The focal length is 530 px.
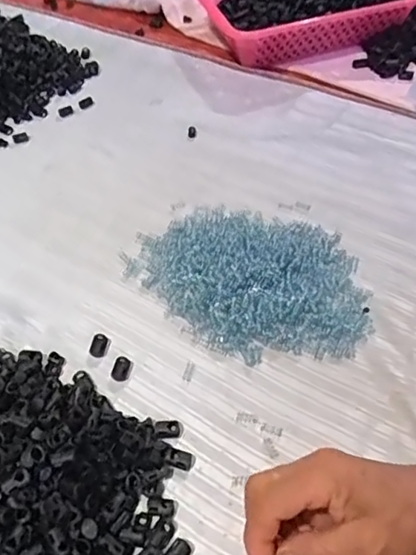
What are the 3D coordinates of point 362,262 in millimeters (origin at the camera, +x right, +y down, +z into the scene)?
(156, -15, 545)

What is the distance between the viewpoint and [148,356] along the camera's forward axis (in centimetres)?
48.7

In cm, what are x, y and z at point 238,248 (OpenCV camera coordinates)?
(3.0, -2.9, 53.2)

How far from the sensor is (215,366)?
0.48 metres

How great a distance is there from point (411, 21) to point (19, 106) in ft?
1.88

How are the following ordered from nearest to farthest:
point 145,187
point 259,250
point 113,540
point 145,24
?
1. point 113,540
2. point 259,250
3. point 145,187
4. point 145,24

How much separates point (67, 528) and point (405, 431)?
266 mm

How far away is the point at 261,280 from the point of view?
51.4 centimetres

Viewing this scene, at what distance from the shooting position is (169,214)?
593 mm

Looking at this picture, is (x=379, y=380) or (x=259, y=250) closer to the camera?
(x=379, y=380)

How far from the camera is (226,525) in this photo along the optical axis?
0.40 metres

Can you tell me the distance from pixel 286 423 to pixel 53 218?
0.34 m

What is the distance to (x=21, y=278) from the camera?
543mm

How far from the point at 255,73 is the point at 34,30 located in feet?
1.26

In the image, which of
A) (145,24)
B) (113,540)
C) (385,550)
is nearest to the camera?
(385,550)

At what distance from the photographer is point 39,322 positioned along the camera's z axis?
509 millimetres

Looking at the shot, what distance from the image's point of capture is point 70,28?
85.3 centimetres

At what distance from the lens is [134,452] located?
1.365ft

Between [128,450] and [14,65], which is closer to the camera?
[128,450]

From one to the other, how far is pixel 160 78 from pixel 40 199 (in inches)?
10.57

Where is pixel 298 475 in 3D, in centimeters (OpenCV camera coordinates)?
(5.4, 11.7, 32.5)

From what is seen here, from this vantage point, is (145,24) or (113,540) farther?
(145,24)

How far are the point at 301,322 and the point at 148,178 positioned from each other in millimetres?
259
